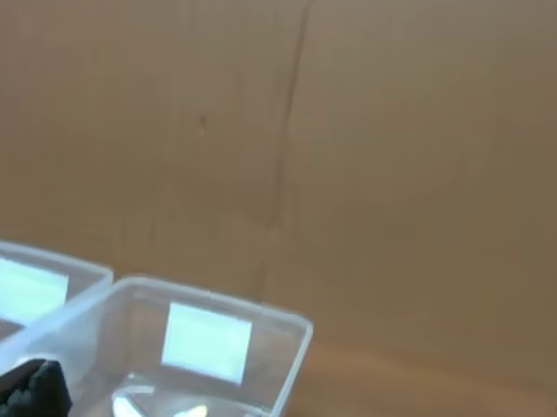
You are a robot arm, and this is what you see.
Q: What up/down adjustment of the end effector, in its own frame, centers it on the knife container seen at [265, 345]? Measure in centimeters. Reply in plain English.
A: You'd move 25.6 centimetres down.
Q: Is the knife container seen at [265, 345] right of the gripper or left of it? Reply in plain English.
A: Confirmed: left.
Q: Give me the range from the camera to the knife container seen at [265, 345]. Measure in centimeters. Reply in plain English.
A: I'd estimate 47.7 centimetres.
